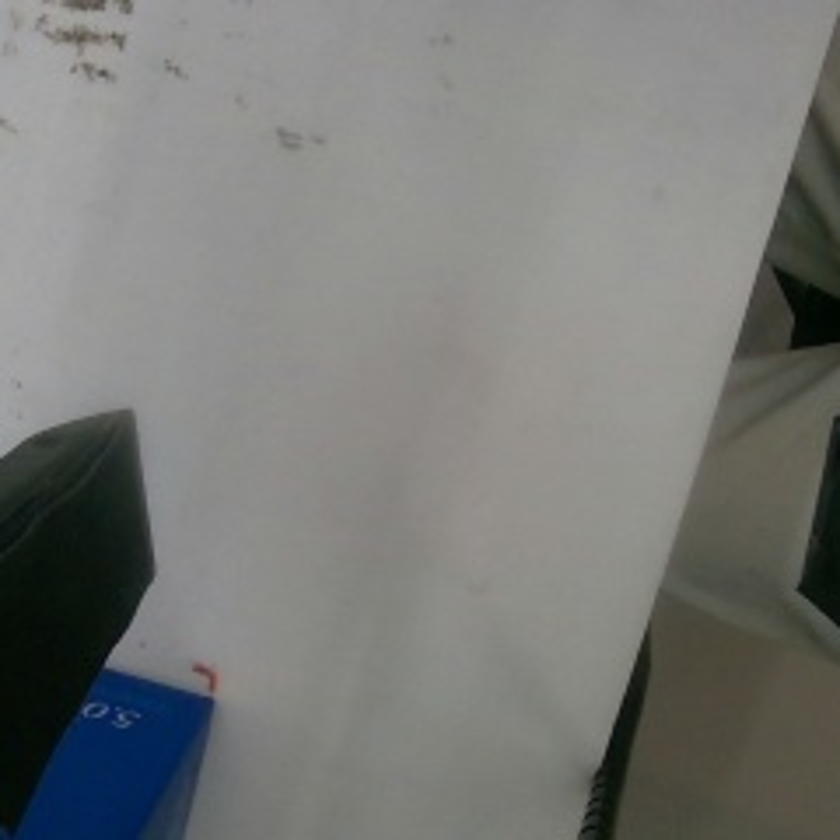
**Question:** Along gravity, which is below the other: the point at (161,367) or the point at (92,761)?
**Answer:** point at (161,367)

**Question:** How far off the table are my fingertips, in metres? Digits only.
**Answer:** 0.148

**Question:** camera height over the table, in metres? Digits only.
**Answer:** 0.260

